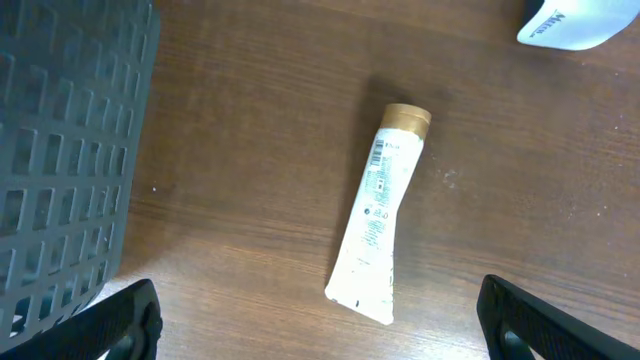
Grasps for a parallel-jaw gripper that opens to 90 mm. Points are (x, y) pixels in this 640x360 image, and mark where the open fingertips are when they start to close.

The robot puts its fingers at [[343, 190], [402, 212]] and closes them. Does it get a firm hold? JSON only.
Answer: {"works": true}

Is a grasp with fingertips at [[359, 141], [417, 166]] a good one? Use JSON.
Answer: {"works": false, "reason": "off_balance"}

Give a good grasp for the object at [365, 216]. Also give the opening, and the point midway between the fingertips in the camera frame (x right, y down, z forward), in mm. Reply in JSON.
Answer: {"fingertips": [[344, 199], [400, 216]], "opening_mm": 62, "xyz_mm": [54, 28, 340]}

